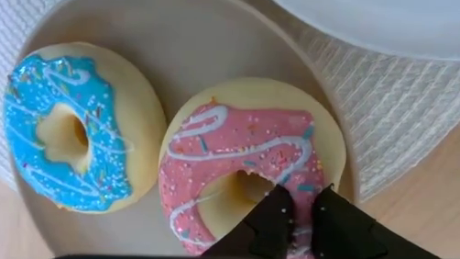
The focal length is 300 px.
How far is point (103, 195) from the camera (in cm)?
13.7
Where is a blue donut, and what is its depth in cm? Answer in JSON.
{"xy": [60, 81], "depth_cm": 12.6}
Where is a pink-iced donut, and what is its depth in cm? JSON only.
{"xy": [253, 128], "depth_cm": 9.6}
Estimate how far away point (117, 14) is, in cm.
13.4
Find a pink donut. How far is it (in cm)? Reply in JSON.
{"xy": [228, 139], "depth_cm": 9.8}
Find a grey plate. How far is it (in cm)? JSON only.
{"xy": [200, 40], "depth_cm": 13.3}
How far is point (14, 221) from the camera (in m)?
0.21
